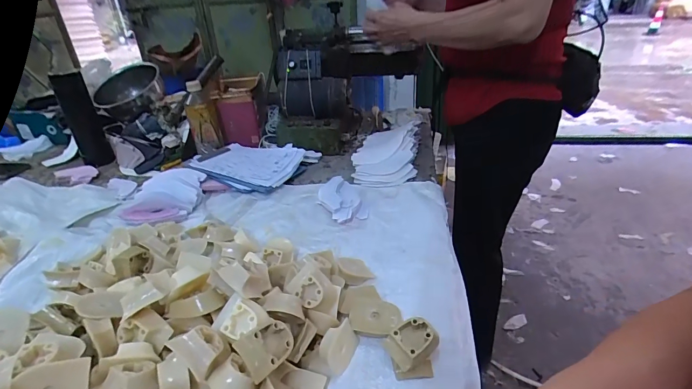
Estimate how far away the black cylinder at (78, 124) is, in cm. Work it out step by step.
Edges: (63, 73), (102, 166)
Physical size ≈ 23.4 cm
Size in pixels = sqrt((102 - 63)^2 + (166 - 73)^2) = 101 px
Focal length ≈ 370 px
Depth = focal length * physical size / size in pixels = 370 * 23.4 / 101 = 85.7 cm
